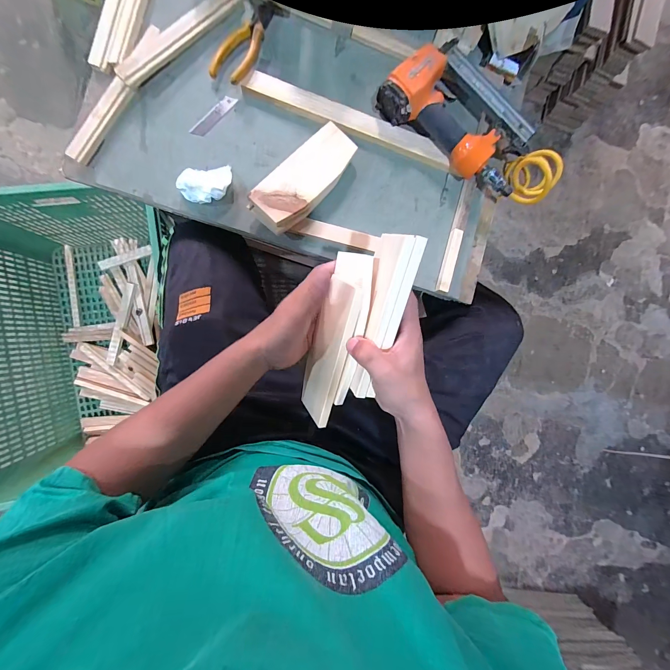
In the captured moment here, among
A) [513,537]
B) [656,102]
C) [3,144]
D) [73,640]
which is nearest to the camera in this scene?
[73,640]

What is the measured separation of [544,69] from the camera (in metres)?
0.971

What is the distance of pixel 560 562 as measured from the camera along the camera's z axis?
1068 mm

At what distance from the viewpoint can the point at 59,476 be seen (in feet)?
0.907

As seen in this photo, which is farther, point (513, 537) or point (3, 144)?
point (513, 537)

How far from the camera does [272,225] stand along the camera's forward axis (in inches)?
17.40

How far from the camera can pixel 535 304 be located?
3.512 feet

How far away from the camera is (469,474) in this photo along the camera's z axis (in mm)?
1025

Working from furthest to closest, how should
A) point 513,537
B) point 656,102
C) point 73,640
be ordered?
point 656,102 > point 513,537 > point 73,640

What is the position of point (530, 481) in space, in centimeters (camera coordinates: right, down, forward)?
(69.5, 52.2, 105.0)

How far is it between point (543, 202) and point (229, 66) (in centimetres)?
114.4

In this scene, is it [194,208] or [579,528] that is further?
[579,528]

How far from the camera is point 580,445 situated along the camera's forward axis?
3.522 ft

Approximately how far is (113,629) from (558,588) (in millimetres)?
1473

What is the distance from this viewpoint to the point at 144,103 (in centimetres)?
43.5

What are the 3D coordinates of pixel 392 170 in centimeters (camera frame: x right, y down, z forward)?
(9.6, -27.6, 49.6)

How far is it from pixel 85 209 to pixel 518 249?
1295 mm

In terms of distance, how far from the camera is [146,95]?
0.435 metres

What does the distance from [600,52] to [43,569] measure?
5.143 ft

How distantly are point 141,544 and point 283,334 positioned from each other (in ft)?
0.649

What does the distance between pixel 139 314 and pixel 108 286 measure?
0.124m

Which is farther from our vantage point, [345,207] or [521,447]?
[521,447]

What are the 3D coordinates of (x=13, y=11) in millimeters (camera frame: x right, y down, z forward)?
(-905, -908, 830)
